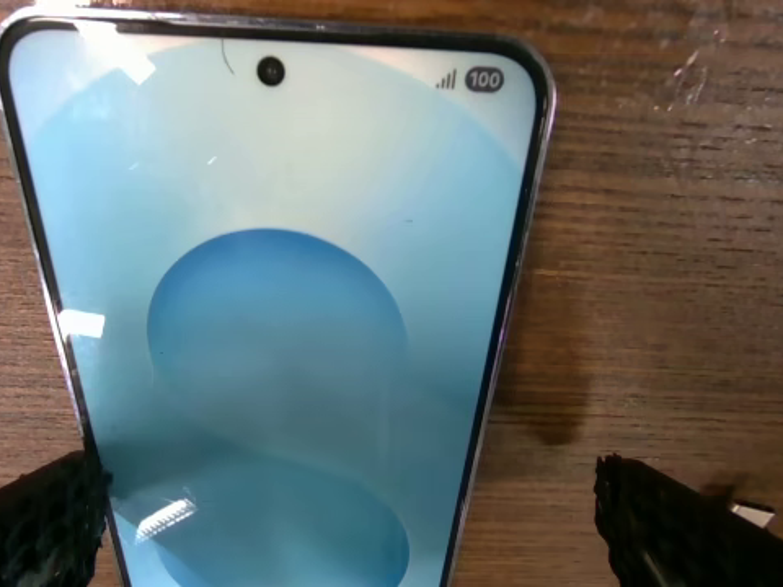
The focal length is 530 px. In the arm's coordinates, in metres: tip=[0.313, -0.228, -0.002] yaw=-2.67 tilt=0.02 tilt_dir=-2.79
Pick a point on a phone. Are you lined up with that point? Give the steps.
Phone: at (279, 170)
Where the gripper would land: (356, 470)
Error right in the picture ~ -0.011 m
Error up in the picture ~ 0.056 m
Picture right, in the arm's axes = (cos(yaw), sin(yaw)) = (cos(-2.67), sin(-2.67)) = (-0.891, -0.454)
Picture up, in the arm's axes = (-sin(yaw), cos(yaw)) = (0.454, -0.891)
Move = error right * picture right + error up * picture up = -0.011 * (-0.891, -0.454) + 0.056 * (0.454, -0.891) = (0.035, -0.045) m
New position = tip + move = (0.313, -0.228) + (0.035, -0.045) = (0.348, -0.273) m
Distance to move = sqrt(0.035**2 + (-0.045)**2) = 0.057 m
Lined up (within 0.02 m)? 0.057 >= 0.02, so no
